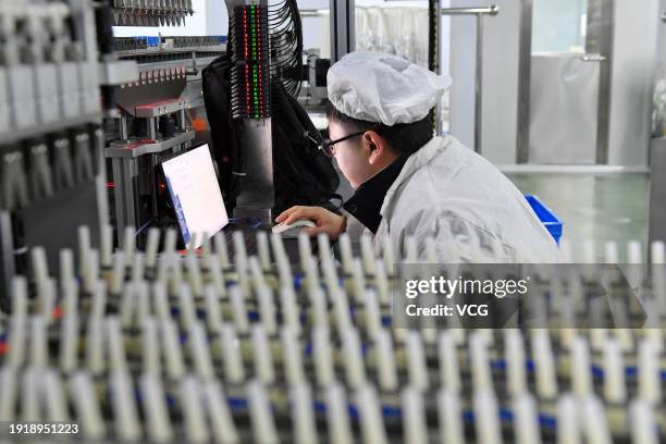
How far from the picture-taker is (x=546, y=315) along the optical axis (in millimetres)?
1067

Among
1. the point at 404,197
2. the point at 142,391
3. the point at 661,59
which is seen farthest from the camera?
the point at 661,59

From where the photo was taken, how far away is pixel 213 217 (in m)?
2.87

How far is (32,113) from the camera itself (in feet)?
3.59

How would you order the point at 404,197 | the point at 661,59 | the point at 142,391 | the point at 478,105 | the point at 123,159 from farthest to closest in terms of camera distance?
the point at 661,59
the point at 478,105
the point at 123,159
the point at 404,197
the point at 142,391

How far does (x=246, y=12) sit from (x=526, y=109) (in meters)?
5.36

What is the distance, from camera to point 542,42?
24.9ft

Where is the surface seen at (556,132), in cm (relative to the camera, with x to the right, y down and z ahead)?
(216, -87, 773)

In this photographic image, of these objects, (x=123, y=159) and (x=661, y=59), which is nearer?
(x=123, y=159)

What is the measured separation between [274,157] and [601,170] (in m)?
5.14

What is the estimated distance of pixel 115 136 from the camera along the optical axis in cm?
275

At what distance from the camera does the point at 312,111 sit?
15.0ft

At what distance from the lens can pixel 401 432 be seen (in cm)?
80

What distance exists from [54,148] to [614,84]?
7.08m

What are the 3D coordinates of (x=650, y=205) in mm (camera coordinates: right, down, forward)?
(1483, -79, 3746)

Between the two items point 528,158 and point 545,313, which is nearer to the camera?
point 545,313

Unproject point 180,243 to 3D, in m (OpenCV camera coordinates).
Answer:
(-0.49, 0.07, 2.54)

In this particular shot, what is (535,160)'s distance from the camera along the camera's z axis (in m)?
7.85

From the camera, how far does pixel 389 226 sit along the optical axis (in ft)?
6.94

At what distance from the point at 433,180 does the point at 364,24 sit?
209 inches

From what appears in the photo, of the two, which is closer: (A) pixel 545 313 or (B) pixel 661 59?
(A) pixel 545 313

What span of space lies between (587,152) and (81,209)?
272 inches

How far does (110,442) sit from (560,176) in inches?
284
